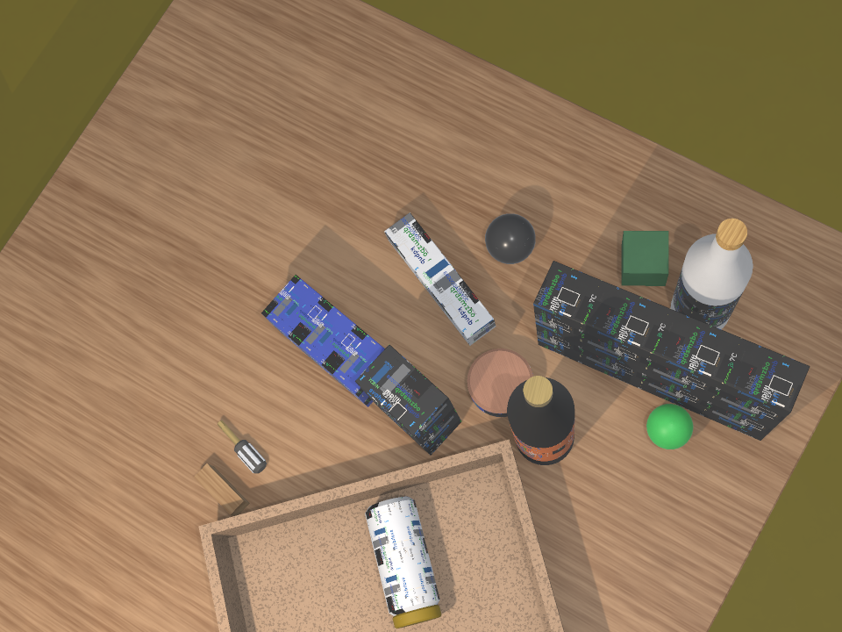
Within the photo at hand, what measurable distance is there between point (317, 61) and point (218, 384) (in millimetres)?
489

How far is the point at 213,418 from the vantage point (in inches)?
59.05

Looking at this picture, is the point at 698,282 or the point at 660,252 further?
the point at 660,252

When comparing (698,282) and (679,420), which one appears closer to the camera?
(698,282)

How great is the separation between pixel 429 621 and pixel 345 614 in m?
0.107

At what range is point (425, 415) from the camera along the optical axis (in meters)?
1.295

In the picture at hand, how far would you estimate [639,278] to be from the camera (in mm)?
1440

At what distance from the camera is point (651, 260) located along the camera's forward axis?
1420 mm

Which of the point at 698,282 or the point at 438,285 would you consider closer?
the point at 698,282

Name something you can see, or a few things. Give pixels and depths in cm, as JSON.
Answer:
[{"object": "bottle", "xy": [542, 420], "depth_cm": 121.1}, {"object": "box", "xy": [410, 399], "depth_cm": 130.2}]

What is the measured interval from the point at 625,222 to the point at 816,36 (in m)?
1.200

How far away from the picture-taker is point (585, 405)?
144.0 cm

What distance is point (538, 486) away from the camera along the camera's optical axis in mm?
1421

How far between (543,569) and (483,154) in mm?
572

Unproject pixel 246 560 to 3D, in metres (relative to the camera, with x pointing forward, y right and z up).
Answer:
(1.442, -0.226, -0.315)

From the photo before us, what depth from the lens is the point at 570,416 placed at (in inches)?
48.97

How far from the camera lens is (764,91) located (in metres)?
2.410

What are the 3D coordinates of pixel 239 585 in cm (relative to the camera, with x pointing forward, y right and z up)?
(143.4, -23.2, -34.5)
